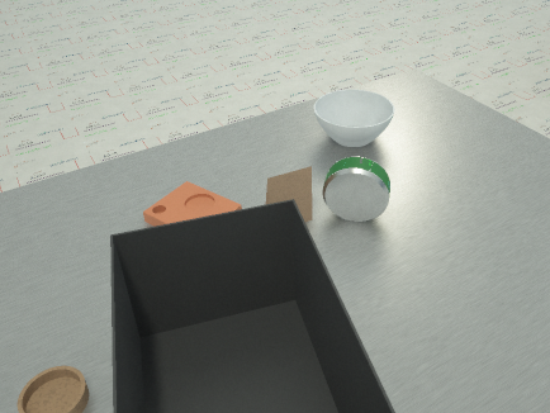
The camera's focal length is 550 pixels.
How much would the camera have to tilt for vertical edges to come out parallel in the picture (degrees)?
about 38°
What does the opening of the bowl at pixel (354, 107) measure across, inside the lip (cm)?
about 12 cm
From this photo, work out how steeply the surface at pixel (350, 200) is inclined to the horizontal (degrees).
about 90°
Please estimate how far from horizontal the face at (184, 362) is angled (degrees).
about 0°
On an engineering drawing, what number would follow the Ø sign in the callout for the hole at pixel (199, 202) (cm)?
about 4 cm
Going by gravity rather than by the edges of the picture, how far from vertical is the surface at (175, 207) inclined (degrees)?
about 90°
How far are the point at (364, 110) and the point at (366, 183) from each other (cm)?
about 27 cm
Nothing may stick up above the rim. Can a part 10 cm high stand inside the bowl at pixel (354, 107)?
no
